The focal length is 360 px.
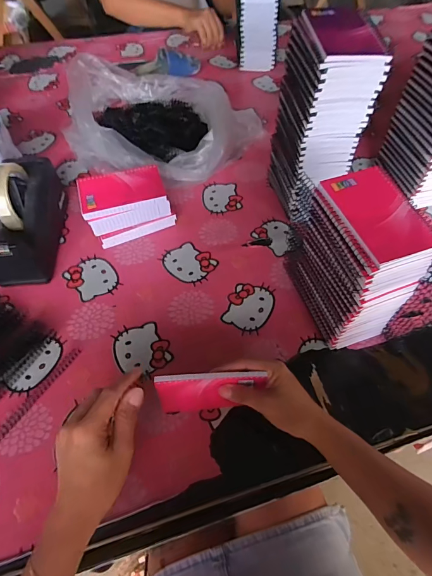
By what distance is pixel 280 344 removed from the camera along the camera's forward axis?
0.519 meters

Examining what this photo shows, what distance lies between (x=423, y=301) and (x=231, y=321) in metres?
0.264

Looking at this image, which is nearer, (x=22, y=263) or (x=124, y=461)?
(x=124, y=461)

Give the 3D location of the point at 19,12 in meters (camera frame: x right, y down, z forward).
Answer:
(-1.115, -1.574, 2.184)

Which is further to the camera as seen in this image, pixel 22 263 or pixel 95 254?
pixel 95 254

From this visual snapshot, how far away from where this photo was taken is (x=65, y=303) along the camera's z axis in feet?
1.879

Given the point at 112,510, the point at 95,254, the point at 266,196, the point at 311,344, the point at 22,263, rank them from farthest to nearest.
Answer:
1. the point at 266,196
2. the point at 95,254
3. the point at 22,263
4. the point at 311,344
5. the point at 112,510

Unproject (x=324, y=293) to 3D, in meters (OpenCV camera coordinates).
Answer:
(0.149, 0.008, 0.482)

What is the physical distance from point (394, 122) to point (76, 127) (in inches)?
23.61

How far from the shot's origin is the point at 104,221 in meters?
0.594

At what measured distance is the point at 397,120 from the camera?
24.58 inches

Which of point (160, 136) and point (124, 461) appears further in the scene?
point (160, 136)

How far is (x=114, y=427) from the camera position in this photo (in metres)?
0.361

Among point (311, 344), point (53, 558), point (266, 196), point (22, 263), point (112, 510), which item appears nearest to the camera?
point (53, 558)

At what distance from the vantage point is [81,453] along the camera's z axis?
344 mm

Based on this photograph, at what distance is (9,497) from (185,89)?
2.590ft

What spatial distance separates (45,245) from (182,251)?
0.215 metres

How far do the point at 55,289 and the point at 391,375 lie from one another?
52.5 cm

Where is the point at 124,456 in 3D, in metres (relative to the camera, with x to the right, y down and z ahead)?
(-0.088, 0.165, 0.353)

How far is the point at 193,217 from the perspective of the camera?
66.8cm

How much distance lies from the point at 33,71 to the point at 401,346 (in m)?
1.107

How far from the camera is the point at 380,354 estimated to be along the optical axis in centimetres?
50.1

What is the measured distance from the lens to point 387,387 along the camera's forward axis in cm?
47.8
